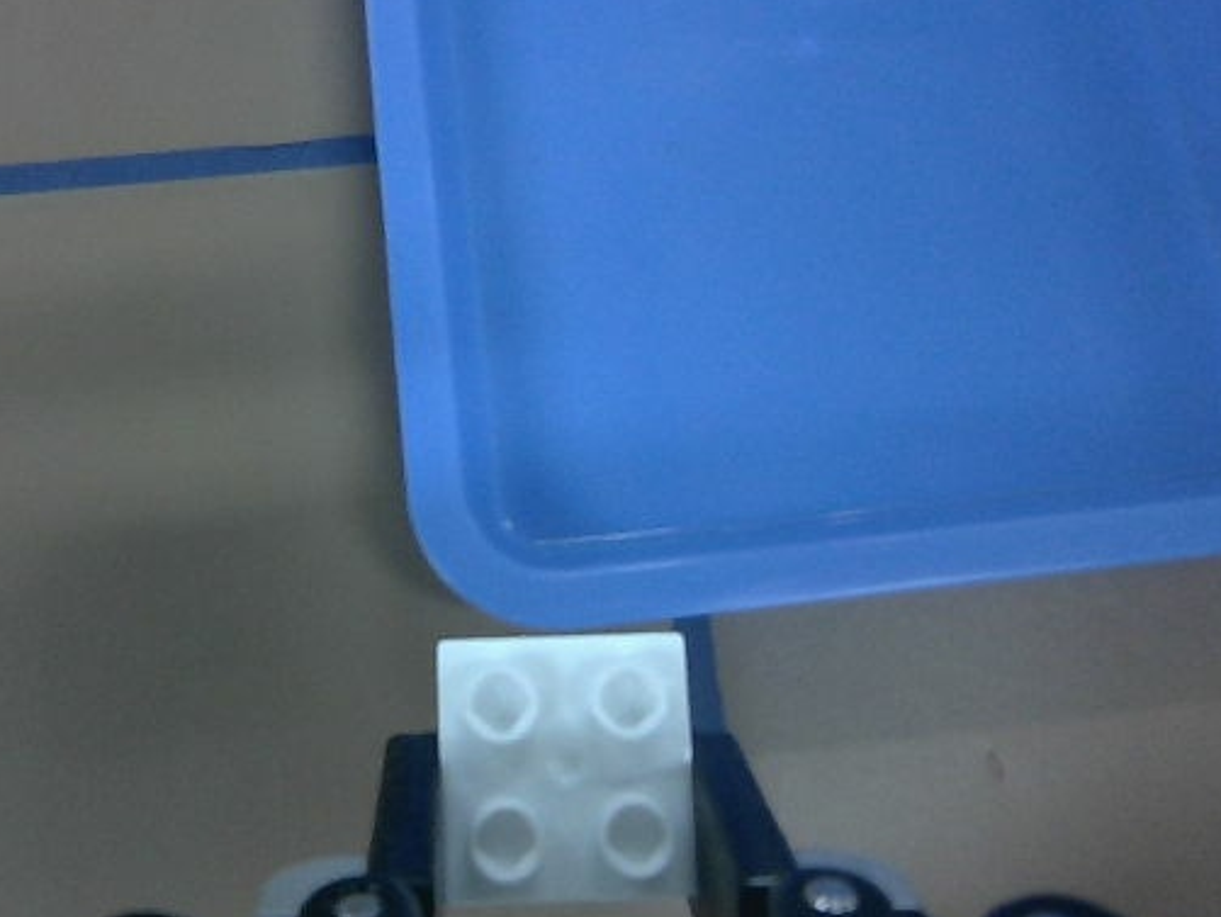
Tell me if the white block at [567, 789] is wider than 48 millimeters. Answer: no
